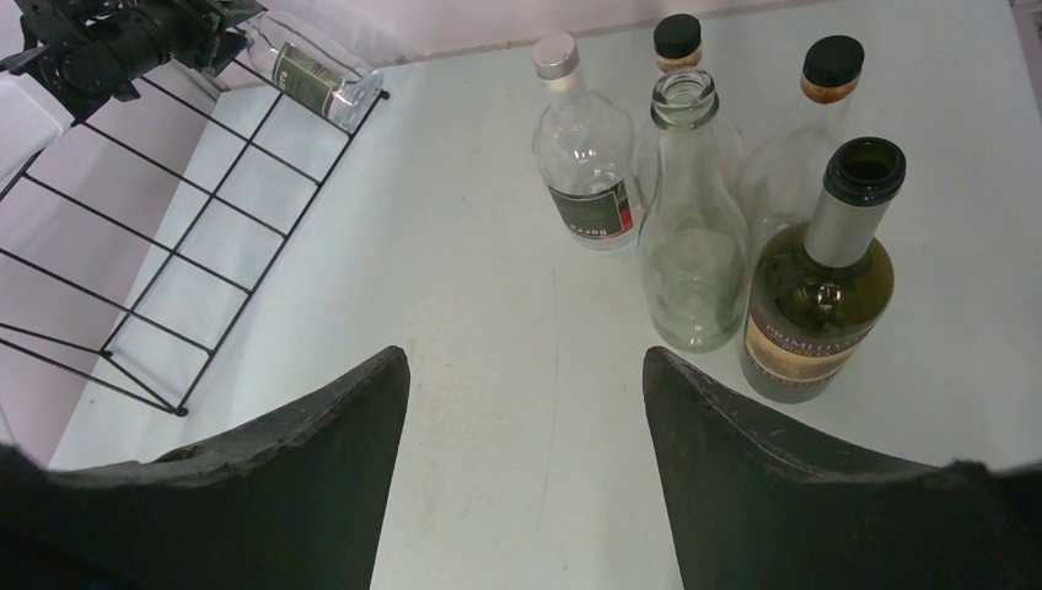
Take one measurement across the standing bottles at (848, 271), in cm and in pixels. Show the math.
Actual span ~ 6.7 cm
Endpoints: (787, 227), (890, 302)
Span in pixels = sqrt((890 - 787)**2 + (302 - 227)**2) = 127 px
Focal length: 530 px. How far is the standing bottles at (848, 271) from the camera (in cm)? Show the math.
Distance from the camera = focal length * actual span / span in pixels = 530 * 6.7 / 127 = 28.0 cm
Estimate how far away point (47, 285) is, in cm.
72.2
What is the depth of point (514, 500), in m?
0.488
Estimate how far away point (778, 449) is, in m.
0.077
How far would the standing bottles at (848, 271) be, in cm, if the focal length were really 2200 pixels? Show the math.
Distance from the camera = focal length * actual span / span in pixels = 2200 * 6.7 / 127 = 116.1 cm
